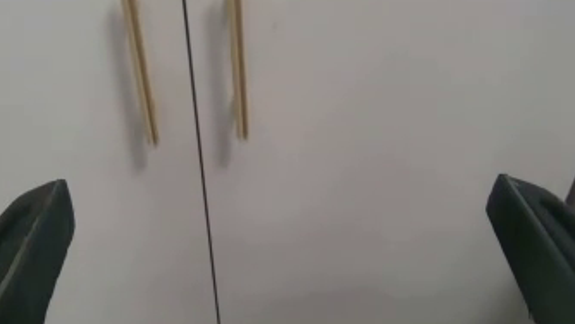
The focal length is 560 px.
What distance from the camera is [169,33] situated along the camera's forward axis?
471 millimetres

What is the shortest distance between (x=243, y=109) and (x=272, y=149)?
0.071m

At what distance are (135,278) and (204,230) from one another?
105 millimetres

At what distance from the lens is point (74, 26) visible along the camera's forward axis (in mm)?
452

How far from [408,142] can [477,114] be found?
0.230ft

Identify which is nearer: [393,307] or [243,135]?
[243,135]

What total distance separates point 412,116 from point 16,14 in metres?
0.360

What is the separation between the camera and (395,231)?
645mm

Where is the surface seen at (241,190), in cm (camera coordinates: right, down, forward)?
(-4.8, 3.0, 57.4)

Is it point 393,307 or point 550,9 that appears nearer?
point 550,9

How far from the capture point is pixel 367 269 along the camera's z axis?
67.4 cm

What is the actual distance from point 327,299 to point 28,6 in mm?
463

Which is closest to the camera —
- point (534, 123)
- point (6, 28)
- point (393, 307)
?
point (6, 28)

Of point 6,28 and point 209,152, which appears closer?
point 6,28

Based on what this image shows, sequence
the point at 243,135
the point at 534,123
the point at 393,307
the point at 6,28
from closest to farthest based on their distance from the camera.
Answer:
the point at 6,28 < the point at 243,135 < the point at 534,123 < the point at 393,307

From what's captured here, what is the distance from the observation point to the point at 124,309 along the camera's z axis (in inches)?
25.36

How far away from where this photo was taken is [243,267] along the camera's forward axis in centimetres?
63.8

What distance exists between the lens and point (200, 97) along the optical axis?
0.509m

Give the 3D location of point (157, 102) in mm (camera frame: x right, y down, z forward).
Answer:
(-117, -52, 503)

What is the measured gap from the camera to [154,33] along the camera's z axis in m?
0.467

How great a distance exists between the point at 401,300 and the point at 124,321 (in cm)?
35.0

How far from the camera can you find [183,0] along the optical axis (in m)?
0.459

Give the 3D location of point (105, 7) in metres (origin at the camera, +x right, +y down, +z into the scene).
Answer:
(-0.145, -0.121, 0.448)
